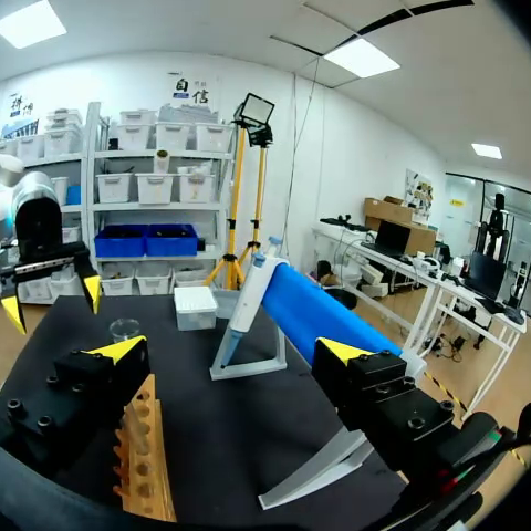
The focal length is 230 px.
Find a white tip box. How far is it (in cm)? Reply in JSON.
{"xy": [196, 305], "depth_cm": 58.7}
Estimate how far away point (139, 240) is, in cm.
171.1
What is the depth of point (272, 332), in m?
0.598
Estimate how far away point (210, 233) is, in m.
2.472
